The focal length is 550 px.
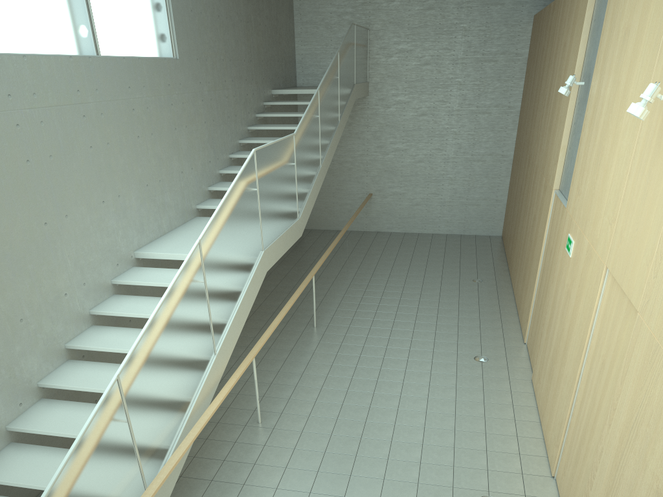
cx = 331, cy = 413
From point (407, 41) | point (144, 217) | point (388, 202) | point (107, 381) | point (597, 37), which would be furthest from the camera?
point (388, 202)

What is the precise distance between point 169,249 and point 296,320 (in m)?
2.61

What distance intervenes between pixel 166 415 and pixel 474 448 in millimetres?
3093

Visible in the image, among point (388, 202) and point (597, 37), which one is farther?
point (388, 202)

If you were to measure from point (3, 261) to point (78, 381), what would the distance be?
114 centimetres

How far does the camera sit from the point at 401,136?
39.2ft

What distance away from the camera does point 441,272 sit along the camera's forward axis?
10467mm

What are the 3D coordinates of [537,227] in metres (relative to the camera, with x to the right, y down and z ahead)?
(2.83, -2.56, 7.58)

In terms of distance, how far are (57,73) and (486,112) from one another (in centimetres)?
920

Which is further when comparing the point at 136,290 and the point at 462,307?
the point at 462,307

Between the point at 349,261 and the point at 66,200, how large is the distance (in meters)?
6.72

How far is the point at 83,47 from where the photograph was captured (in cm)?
521

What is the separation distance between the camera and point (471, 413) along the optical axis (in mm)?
6213

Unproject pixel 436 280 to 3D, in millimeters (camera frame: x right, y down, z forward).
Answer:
(1925, -2427, 10065)

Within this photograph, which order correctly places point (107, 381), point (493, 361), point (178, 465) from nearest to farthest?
point (178, 465)
point (107, 381)
point (493, 361)

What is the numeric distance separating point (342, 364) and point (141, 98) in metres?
3.85

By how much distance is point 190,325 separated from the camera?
445 cm

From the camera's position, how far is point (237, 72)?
8686 millimetres

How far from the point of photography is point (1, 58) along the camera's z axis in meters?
4.26

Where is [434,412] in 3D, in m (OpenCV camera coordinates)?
(1.16, -0.01, 6.24)

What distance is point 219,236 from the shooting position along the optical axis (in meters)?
4.86

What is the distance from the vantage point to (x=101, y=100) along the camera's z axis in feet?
18.0
